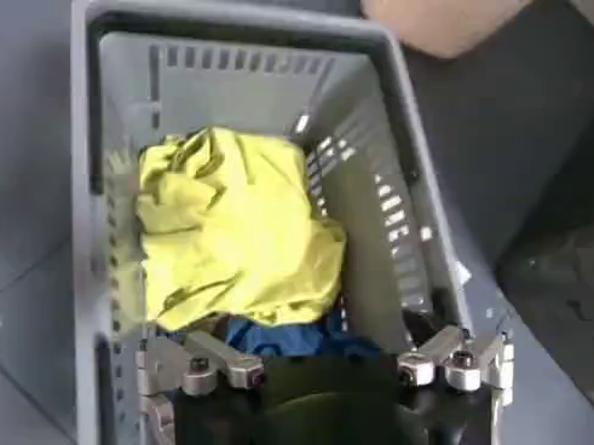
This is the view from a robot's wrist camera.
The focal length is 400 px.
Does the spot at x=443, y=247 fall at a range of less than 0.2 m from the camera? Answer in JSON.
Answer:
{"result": false}
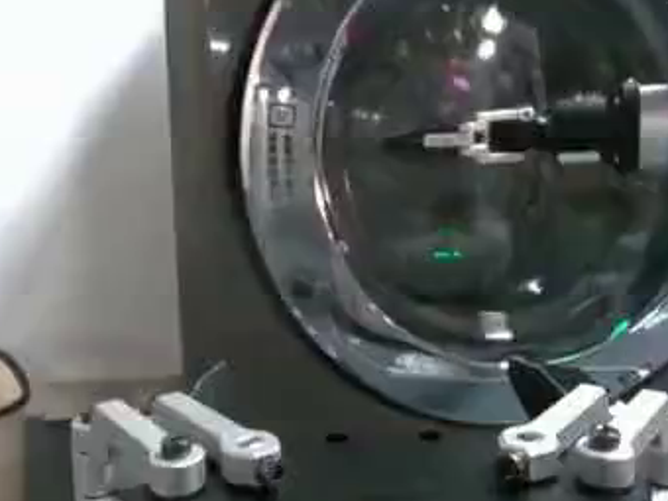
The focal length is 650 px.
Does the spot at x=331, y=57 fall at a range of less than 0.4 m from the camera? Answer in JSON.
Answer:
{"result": false}
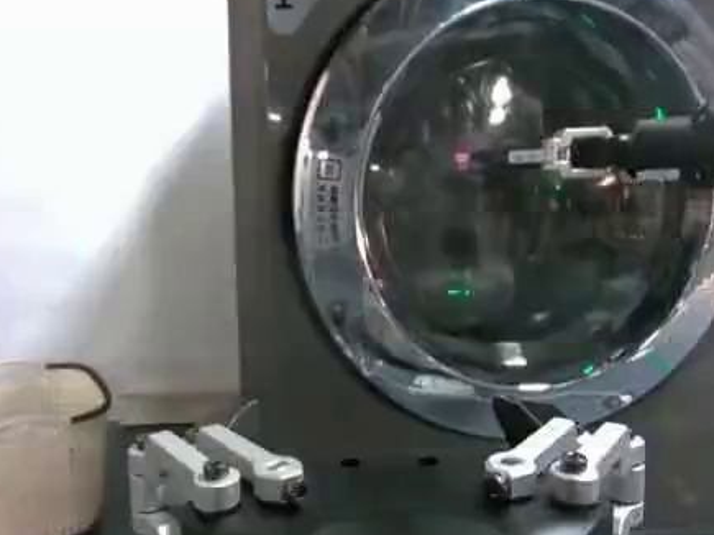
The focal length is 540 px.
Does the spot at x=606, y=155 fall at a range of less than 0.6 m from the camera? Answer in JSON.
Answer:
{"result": true}
